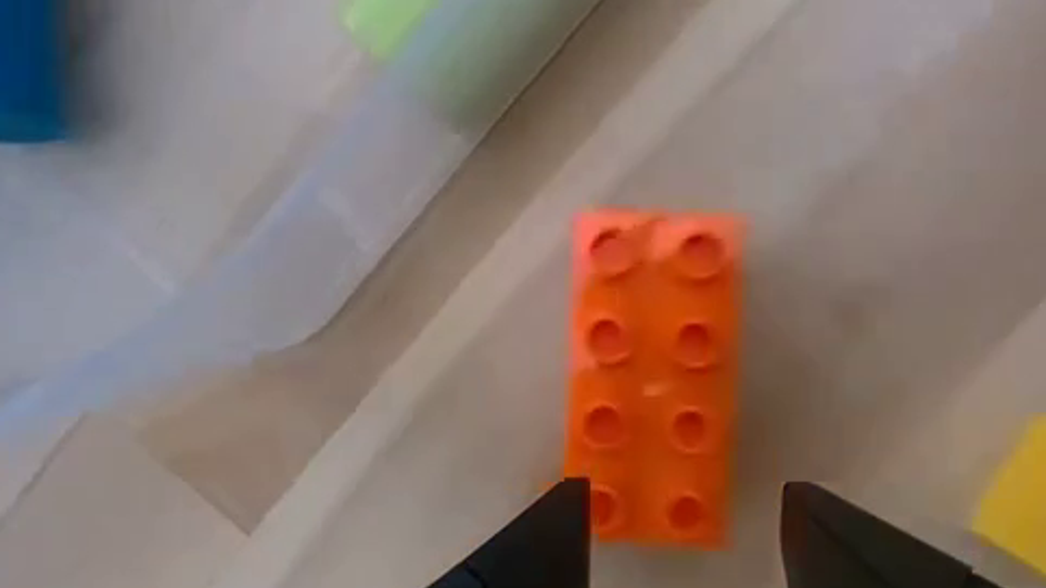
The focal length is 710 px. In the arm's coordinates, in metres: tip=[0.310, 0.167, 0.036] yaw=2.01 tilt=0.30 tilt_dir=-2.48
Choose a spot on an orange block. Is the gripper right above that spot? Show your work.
Orange block: pixel (652, 378)
Where the gripper would land: (667, 487)
Error right in the picture ~ -0.003 m
Error up in the picture ~ 0.020 m
Picture right, in the arm's axes = (cos(yaw), sin(yaw)) = (cos(2.01), sin(2.01)) = (-0.425, 0.905)
Picture up, in the arm's axes = (-sin(yaw), cos(yaw)) = (-0.905, -0.425)
Move = error right * picture right + error up * picture up = -0.003 * (-0.425, 0.905) + 0.020 * (-0.905, -0.425) = (-0.017, -0.011) m
Goal = tip + move = (0.310, 0.167) + (-0.017, -0.011) = (0.293, 0.156) m
Distance to move = sqrt((-0.017)**2 + (-0.011)**2) = 0.02025 m
Lined up (within 0.02 m)? 0.02025 >= 0.02, so no
